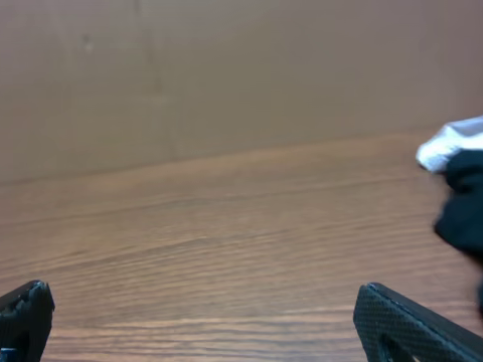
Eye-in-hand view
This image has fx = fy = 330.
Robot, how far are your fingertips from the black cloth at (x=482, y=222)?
Roughly 34.9 cm.
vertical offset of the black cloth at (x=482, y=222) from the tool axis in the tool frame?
Down by 9.7 cm.
